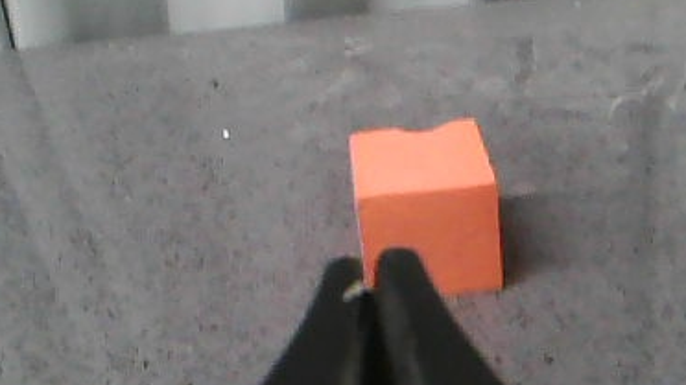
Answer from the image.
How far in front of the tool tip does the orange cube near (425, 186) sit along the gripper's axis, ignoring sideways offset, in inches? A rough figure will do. 9 inches
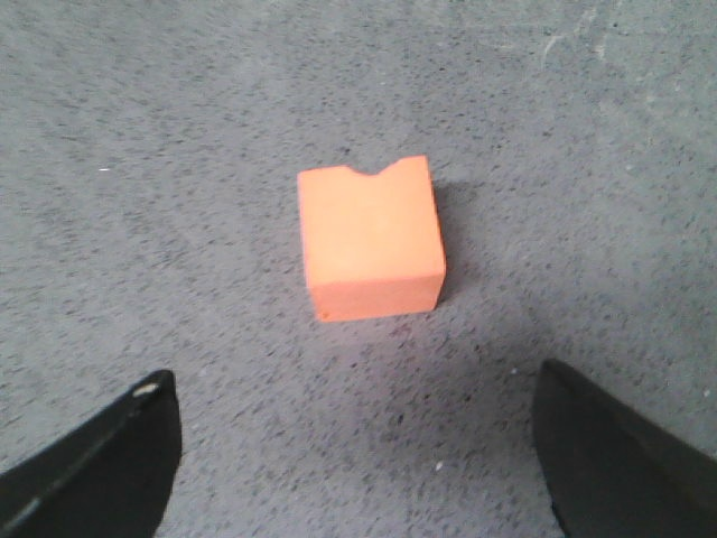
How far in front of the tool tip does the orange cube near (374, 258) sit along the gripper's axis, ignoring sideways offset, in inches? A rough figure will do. 5 inches
